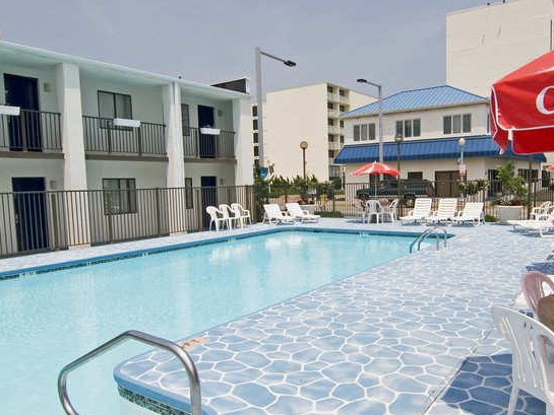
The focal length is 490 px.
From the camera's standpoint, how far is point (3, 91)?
1591 cm

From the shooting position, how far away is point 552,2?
155 feet

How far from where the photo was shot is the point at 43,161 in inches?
657

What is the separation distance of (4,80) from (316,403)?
15.8 metres

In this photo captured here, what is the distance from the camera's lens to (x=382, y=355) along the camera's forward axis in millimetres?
5009

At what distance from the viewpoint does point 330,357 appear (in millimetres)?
5035

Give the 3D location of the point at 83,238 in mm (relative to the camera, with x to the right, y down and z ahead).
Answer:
(-6089, 1016, 16100)

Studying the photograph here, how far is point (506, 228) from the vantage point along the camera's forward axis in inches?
636

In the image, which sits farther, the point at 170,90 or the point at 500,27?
the point at 500,27

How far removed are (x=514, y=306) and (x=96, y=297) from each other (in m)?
7.70

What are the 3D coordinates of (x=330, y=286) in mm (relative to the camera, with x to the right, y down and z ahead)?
(946, 1385, 8484)

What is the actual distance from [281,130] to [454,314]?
57.5 metres

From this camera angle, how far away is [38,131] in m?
16.5

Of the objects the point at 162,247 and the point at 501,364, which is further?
the point at 162,247

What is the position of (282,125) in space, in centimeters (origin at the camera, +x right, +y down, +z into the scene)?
(74, -1038, 6288)

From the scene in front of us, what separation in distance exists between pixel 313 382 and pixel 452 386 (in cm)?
125

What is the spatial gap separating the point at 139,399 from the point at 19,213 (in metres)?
13.9

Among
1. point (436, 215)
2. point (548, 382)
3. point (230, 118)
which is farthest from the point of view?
point (230, 118)

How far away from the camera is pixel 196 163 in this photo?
2190cm

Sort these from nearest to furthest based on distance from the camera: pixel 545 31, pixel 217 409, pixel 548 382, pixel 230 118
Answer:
pixel 548 382 → pixel 217 409 → pixel 230 118 → pixel 545 31

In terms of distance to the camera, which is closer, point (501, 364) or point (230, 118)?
point (501, 364)

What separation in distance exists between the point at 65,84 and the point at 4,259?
5.64m

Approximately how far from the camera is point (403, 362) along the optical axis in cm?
478
